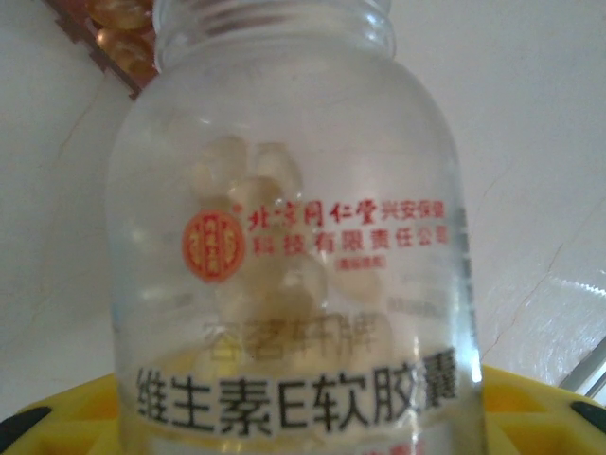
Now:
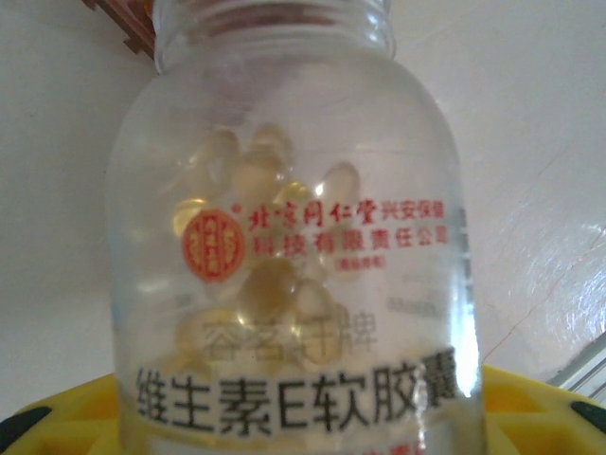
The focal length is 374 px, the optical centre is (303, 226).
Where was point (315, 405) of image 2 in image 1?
on the gripper
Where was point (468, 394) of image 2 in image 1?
moved
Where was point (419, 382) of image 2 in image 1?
moved
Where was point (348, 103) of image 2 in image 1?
moved
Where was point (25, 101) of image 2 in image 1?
out of view
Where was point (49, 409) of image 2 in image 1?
on the gripper
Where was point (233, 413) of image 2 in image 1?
on the gripper
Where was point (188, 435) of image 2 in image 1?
on the gripper
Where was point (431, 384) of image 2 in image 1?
on the gripper
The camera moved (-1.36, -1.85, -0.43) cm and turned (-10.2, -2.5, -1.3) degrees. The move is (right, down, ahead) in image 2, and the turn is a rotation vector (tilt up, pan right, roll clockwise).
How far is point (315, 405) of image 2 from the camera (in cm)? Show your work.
Same point in image 1: it moves with the camera, so can't triangulate
Depth by eye ≈ 5.1 cm
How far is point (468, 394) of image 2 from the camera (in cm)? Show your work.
Same point in image 1: it moved, so can't triangulate
Depth by eye ≈ 6.1 cm
